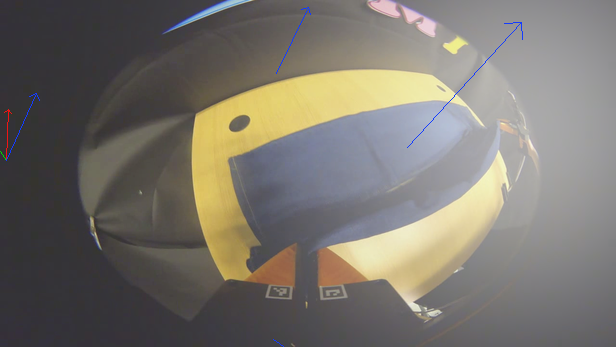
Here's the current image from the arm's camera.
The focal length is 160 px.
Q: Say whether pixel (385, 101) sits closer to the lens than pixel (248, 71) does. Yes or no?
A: No
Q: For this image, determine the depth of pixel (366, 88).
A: About 331mm.
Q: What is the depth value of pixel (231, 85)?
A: Close to 288mm.
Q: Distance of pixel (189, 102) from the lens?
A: That's 260mm.
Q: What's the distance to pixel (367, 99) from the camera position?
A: Looks like 315mm.
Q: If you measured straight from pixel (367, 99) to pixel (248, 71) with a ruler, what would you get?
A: Estimated: 304mm.
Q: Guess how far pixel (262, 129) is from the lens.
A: That's 292mm.
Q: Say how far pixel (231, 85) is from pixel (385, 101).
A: About 395mm, straight-line.
